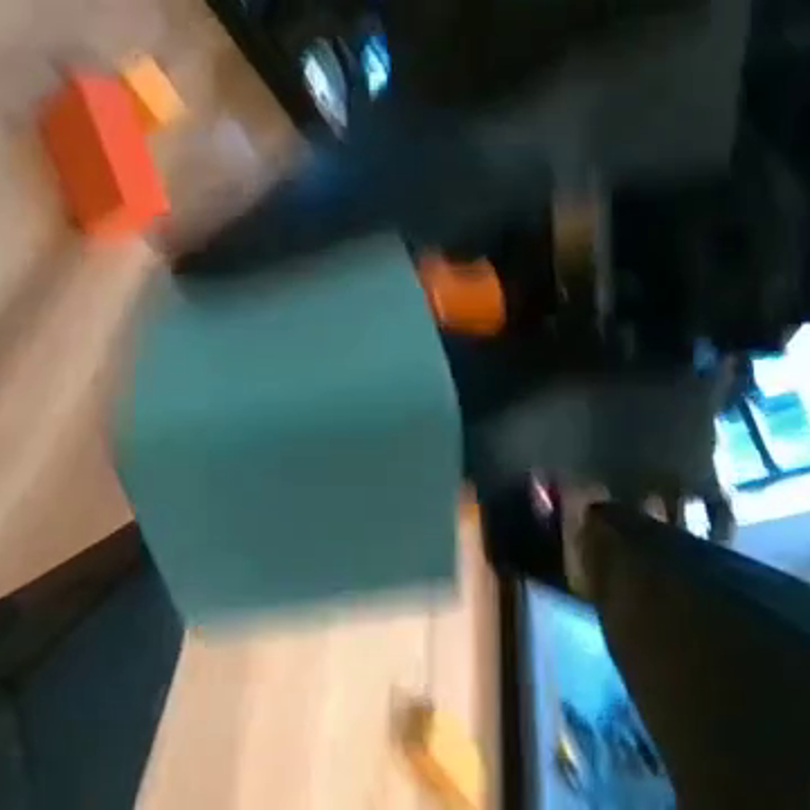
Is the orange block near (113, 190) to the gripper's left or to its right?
left
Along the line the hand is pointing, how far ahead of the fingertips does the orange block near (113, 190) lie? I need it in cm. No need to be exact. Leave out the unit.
21
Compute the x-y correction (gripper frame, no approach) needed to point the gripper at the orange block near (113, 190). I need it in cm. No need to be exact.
10 left / 3 up
